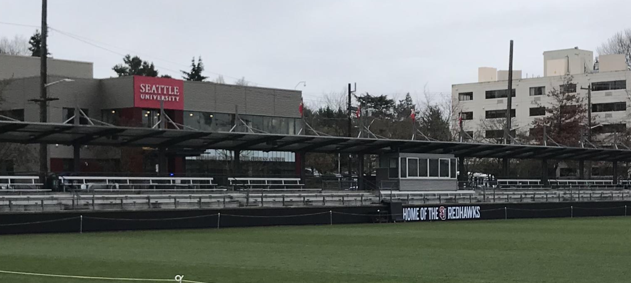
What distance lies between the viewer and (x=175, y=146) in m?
52.2

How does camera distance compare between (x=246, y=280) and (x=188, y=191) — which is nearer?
(x=246, y=280)

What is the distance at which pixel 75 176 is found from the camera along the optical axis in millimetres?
45649

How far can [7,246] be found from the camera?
97.6 feet

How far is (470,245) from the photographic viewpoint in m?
32.6

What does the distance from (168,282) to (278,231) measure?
22.6 meters

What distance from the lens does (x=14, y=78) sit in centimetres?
7806

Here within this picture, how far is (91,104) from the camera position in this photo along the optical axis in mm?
78547

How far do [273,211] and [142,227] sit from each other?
9.14 m

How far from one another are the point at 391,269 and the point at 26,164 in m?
57.2

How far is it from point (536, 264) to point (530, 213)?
130 feet

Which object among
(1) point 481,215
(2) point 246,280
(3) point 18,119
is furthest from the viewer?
(3) point 18,119

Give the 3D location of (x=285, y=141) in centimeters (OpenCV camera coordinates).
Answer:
(-169, 2, 5397)

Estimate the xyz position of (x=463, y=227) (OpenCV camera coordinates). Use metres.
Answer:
(7.14, 4.18, 47.03)

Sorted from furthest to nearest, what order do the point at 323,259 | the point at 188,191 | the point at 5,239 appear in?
1. the point at 188,191
2. the point at 5,239
3. the point at 323,259

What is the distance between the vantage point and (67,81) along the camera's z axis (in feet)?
254

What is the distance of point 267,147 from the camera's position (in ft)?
182

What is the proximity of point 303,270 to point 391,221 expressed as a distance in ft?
103

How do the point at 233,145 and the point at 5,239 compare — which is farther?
the point at 233,145

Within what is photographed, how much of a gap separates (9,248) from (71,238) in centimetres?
540

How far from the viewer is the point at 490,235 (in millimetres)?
39090

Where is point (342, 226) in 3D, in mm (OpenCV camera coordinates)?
(1280, 4180, 46829)

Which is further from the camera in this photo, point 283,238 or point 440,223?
point 440,223
